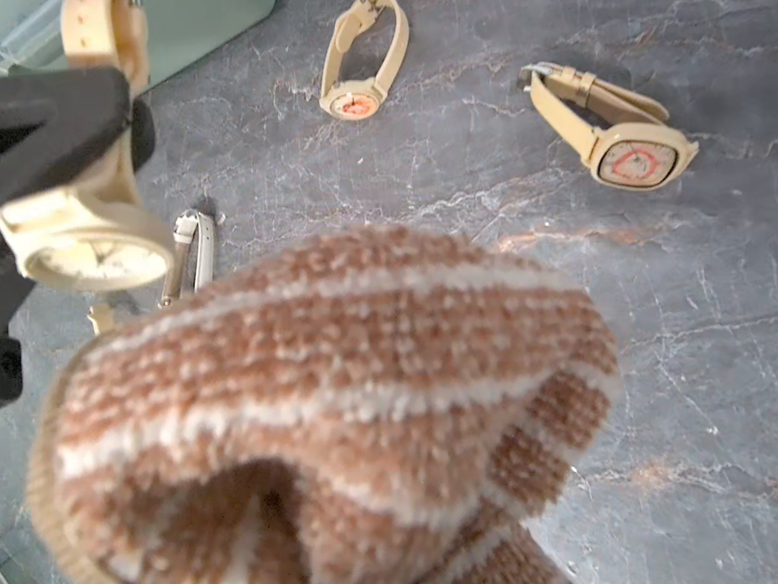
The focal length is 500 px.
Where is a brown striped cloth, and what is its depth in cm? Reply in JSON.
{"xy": [307, 444], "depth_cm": 6.0}
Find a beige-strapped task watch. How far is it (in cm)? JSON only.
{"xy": [351, 98], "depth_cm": 29.2}
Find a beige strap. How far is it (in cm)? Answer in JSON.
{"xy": [351, 24], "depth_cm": 31.4}
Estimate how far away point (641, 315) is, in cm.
22.6
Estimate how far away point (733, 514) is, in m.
0.202
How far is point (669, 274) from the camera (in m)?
0.222
